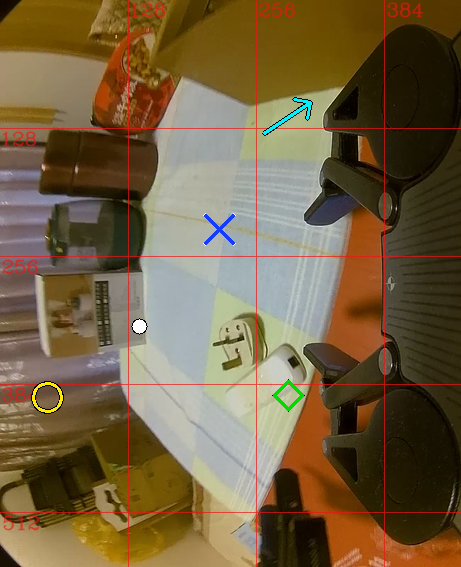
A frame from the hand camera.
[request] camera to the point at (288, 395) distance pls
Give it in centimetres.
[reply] roughly 24.7 cm
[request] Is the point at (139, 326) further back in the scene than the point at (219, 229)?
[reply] yes
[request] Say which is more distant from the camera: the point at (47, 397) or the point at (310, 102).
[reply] the point at (47, 397)
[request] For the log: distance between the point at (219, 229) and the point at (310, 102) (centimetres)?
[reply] roughly 17.2 cm
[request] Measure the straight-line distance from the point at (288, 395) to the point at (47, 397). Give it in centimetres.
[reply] roughly 154.7 cm
